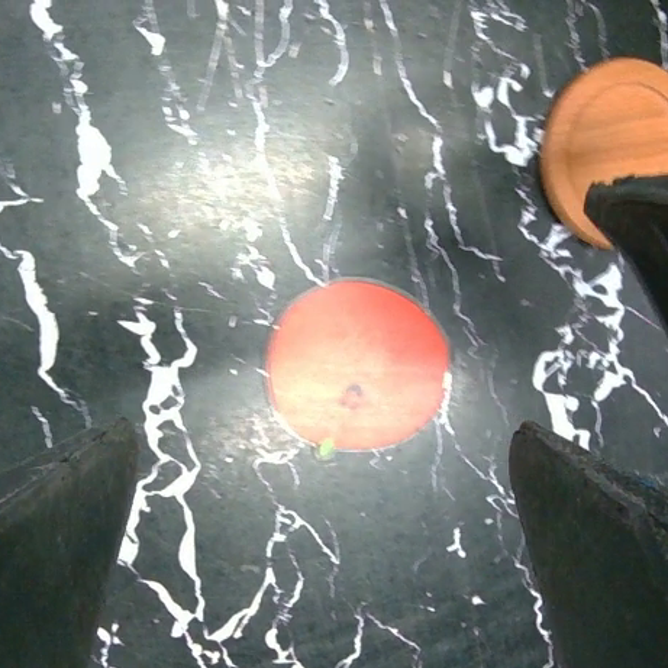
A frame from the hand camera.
[request] If the photo were mistakenly rotated 180 degrees and then flipped left-to-right, which side of centre would the orange-brown coaster at (622, 131) be on, left or right? Return JSON.
[reply] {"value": "right"}
[request] To hold on to the orange-brown coaster at (622, 131) with a single half-width crop, which side should I cut away, left or right? Return JSON.
[reply] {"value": "left"}
